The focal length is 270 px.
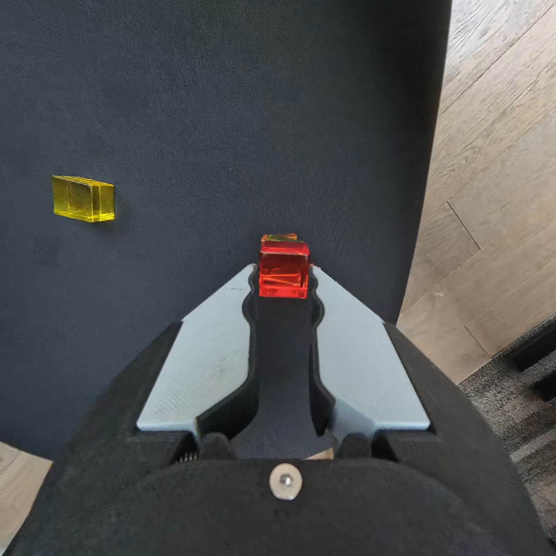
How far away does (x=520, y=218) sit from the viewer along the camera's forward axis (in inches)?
26.59

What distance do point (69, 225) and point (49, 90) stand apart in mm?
85

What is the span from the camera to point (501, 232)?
0.685 m

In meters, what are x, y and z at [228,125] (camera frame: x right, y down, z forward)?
(-0.033, -0.101, 0.189)

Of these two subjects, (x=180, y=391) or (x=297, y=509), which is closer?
(x=297, y=509)

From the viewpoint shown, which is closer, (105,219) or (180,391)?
(180,391)

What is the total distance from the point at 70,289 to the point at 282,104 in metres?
0.218

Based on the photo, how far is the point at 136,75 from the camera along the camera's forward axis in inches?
7.12

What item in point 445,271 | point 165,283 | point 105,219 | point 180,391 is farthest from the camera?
point 445,271

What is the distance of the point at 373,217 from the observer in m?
0.212

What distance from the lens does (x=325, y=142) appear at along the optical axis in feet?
0.634

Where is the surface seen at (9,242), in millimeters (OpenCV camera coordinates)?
(-210, -27, 221)

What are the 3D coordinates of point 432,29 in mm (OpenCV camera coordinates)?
(99, -157, 182)

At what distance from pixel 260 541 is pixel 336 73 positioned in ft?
0.734

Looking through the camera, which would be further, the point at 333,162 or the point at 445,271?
the point at 445,271

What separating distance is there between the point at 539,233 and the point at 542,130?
240mm

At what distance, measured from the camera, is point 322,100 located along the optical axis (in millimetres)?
185

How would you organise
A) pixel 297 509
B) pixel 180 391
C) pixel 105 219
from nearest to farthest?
1. pixel 297 509
2. pixel 180 391
3. pixel 105 219

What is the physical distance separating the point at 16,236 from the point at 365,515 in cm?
28.9

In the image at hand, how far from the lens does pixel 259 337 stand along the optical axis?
0.235 metres

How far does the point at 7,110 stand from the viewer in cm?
19.1

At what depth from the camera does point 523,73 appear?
58.5cm

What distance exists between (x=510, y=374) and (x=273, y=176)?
1048 millimetres
